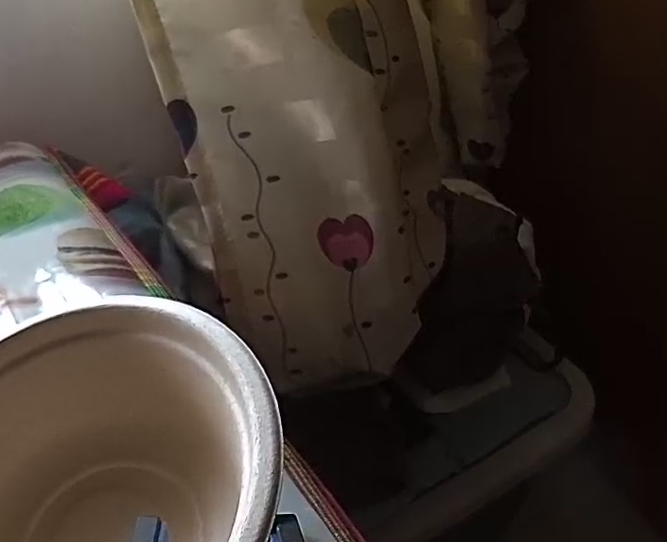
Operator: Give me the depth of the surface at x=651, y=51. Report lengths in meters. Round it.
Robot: 0.58 meters
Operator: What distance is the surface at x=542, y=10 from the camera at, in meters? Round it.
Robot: 0.69 meters
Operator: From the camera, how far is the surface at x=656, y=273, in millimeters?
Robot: 676 millimeters
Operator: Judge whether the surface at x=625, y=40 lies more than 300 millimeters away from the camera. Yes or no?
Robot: yes
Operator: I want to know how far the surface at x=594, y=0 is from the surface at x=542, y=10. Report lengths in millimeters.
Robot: 86 millimeters
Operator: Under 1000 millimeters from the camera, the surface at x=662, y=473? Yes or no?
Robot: yes
